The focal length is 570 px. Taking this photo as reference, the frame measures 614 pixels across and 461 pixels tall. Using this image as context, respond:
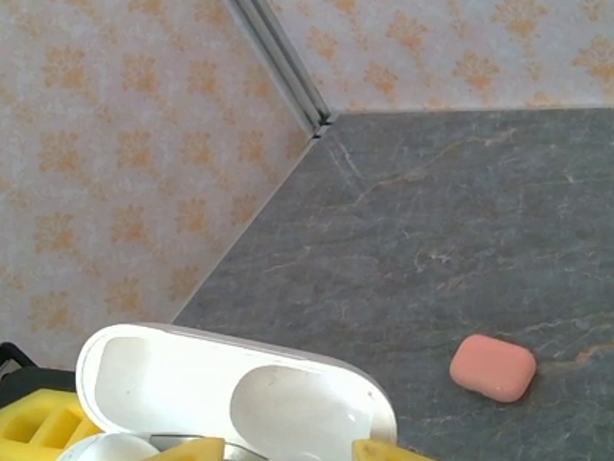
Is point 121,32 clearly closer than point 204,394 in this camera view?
No

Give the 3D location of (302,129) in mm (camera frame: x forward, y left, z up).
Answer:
(915, 7, 161)

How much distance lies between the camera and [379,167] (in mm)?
706

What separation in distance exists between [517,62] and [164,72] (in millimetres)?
430

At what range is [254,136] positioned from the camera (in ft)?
2.81

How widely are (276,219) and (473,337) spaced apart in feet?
1.16

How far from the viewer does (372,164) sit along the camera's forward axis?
718 millimetres

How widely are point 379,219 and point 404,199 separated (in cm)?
3.6

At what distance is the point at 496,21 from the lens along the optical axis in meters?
0.61

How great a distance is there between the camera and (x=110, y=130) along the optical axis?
703 mm

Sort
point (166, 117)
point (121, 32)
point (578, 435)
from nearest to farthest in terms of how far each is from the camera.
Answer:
point (578, 435)
point (121, 32)
point (166, 117)

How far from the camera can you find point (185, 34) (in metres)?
0.76

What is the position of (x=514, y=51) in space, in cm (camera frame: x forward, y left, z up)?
(62.8, -22.4, 19.3)

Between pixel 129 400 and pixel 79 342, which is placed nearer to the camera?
pixel 129 400

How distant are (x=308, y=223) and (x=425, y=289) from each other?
208 millimetres

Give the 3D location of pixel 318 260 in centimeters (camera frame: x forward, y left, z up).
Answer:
(64.2, -1.3, -3.4)

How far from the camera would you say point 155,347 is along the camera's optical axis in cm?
10.6

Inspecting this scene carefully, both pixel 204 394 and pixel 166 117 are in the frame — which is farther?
pixel 166 117

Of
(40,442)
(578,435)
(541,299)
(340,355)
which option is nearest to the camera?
(40,442)

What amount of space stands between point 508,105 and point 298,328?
1.197 feet

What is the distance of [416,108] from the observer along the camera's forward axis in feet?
2.55

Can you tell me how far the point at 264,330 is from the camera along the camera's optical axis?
60.5 centimetres

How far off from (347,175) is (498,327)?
0.32m
